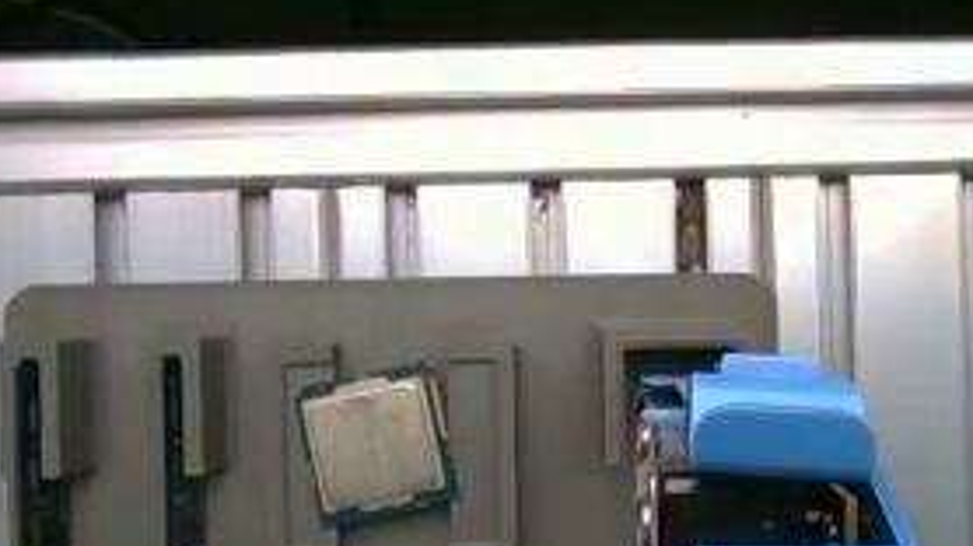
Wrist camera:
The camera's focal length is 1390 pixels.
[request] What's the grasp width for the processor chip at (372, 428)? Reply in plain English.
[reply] 3.5 centimeters
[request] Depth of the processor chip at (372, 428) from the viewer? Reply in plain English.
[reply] 36.1 centimeters, roughly.
